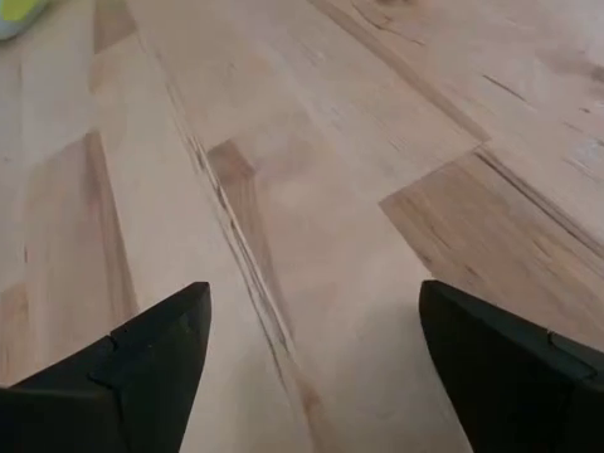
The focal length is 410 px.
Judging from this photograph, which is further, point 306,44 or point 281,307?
point 306,44

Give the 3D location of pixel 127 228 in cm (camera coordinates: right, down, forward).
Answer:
(-7.0, 0.1, 16.0)

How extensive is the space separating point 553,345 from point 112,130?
0.20 m

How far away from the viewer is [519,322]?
8.1 centimetres

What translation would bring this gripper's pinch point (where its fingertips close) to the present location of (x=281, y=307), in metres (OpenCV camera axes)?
(-0.012, 0.006, 0.017)

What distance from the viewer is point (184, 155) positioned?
0.17 meters

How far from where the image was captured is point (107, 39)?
246 mm

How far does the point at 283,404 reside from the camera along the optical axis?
111 mm

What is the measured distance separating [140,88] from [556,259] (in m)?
0.20

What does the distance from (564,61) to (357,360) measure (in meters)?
0.13

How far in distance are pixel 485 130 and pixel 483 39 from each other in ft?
0.15

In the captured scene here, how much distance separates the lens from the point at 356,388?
0.358 feet

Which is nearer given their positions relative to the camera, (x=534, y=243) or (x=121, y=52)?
(x=534, y=243)

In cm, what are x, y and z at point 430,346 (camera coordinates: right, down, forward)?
(3.1, 2.9, 10.1)

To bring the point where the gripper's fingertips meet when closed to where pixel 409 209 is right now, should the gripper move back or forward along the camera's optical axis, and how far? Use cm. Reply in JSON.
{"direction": "forward", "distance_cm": 2.2}

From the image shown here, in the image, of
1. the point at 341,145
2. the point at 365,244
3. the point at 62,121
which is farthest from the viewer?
the point at 62,121

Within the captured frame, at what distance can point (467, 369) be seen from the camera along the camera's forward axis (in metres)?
0.09

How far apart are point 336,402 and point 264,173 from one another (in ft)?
0.28

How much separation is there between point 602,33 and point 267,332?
0.508 feet

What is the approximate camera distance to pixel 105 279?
15.0 centimetres

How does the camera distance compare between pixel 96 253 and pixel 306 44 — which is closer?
pixel 96 253

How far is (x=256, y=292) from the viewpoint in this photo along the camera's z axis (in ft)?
0.43

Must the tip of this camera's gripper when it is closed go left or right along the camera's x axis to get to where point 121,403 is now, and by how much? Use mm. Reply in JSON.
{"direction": "left", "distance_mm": 32}

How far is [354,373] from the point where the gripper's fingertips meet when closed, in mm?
23

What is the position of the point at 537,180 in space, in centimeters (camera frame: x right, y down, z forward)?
(7.1, -1.4, 12.5)

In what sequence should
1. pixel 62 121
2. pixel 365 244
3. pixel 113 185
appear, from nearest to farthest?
pixel 365 244 → pixel 113 185 → pixel 62 121

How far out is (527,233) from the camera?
118 millimetres
